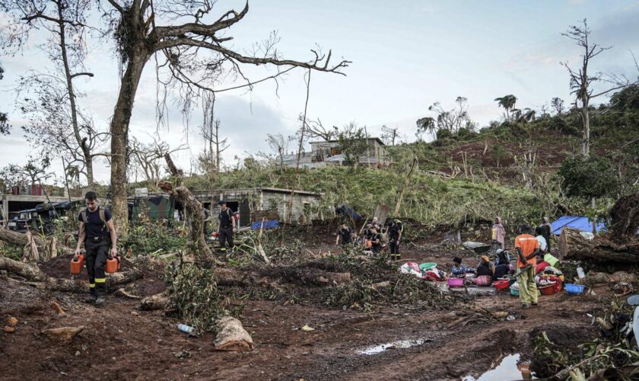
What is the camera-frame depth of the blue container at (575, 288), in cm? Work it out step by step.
Opposite edges: (564, 288), (584, 289)
Actual size parallel to the image plane ≈ 36.0 cm
Apparent size = sqrt((584 - 564)^2 + (289 - 288)^2) = 20 px
Focal length ≈ 480 px
Depth = focal length * actual size / apparent size = 480 * 36.0 / 20 = 864.0 cm
